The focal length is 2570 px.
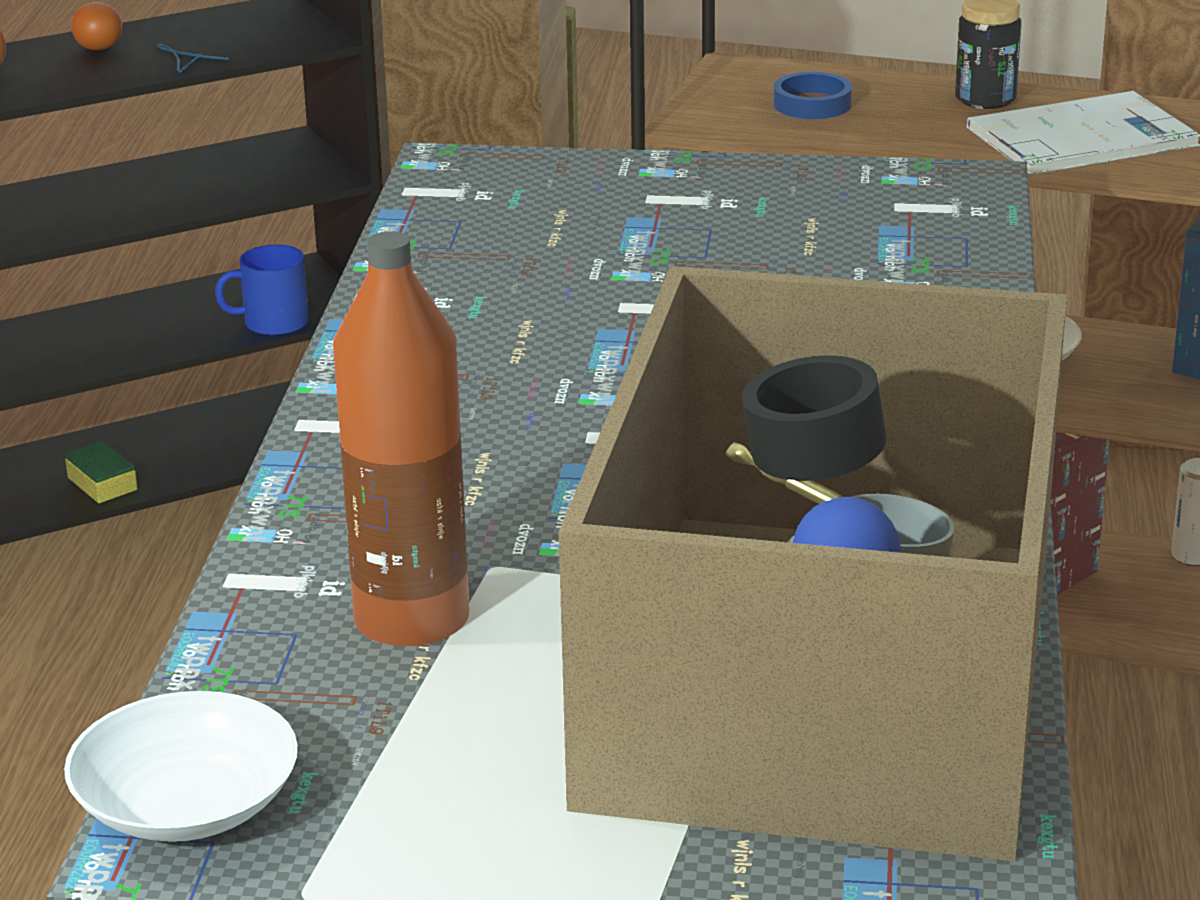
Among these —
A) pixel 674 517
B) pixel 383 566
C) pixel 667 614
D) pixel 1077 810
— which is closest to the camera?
pixel 667 614

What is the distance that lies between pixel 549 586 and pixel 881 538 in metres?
0.356

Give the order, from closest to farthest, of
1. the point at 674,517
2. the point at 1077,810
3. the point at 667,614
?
the point at 667,614 → the point at 674,517 → the point at 1077,810

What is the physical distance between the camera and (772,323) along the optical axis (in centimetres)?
196.2

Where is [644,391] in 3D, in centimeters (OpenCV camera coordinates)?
(3.2, -4.2, 182.9)

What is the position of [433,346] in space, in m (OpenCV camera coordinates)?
(-0.117, -0.073, 1.813)

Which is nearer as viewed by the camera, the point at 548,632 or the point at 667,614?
the point at 667,614

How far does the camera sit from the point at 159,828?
1.665 m

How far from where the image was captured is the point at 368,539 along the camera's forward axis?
187.8 cm

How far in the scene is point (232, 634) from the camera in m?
1.934

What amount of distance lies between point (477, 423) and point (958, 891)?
721mm

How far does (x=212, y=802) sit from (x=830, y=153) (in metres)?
1.433

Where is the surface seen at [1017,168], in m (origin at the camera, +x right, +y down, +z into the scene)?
(0.435, -0.293, 2.681)

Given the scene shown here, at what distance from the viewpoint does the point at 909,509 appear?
1862 mm

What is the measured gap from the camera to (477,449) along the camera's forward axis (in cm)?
217.6

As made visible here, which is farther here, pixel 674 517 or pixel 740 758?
pixel 674 517

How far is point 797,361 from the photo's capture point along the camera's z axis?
6.093 ft

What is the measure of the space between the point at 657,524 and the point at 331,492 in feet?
1.052

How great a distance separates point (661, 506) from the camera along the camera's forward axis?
194.8cm

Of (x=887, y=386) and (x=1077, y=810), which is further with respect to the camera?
(x=1077, y=810)

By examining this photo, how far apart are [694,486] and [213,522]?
60.27 inches

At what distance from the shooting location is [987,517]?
2006 millimetres

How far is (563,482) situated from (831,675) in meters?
0.530
